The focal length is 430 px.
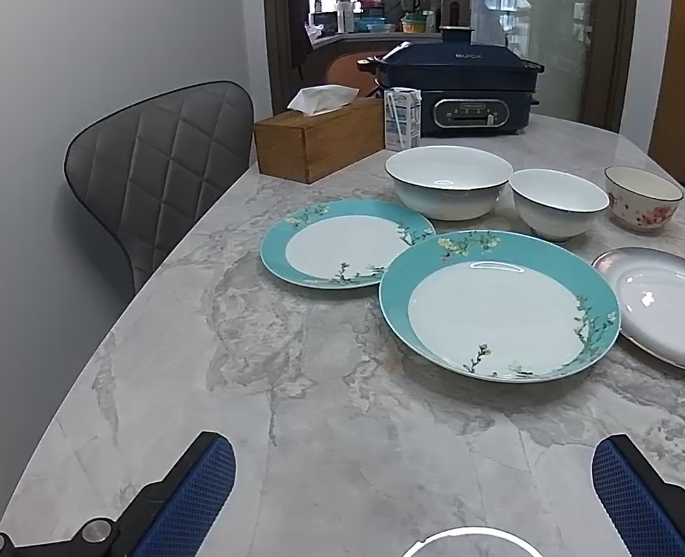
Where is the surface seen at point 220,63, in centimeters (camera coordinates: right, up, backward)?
(-48.7, 81.1, -147.2)

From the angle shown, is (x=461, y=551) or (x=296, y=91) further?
(x=296, y=91)

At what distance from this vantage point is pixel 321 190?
0.633 metres

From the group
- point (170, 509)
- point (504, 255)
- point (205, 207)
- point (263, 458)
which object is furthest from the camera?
point (205, 207)

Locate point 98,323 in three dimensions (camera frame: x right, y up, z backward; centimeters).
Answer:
(-59.9, -9.3, -93.9)

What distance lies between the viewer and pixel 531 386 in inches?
11.68

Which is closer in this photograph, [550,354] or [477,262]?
[550,354]

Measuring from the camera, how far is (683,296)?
360mm

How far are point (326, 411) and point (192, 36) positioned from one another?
1.388 metres

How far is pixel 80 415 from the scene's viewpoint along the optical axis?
1.033ft

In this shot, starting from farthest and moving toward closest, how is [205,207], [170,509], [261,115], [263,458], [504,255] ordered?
1. [261,115]
2. [205,207]
3. [504,255]
4. [263,458]
5. [170,509]

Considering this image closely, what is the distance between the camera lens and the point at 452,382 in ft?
1.019

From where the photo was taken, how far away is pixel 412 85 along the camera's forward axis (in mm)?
744

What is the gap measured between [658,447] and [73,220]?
1058 millimetres

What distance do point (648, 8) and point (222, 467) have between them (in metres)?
2.178

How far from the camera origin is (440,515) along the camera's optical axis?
224 millimetres

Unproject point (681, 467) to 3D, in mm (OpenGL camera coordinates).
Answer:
(230, -128, -212)

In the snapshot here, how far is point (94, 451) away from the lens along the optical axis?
284 mm

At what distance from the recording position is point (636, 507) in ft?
0.230

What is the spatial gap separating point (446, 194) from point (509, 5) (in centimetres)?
174.0

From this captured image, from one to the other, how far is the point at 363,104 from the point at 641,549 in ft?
2.401

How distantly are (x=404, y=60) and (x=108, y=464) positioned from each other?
756 millimetres

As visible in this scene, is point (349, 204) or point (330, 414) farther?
point (349, 204)
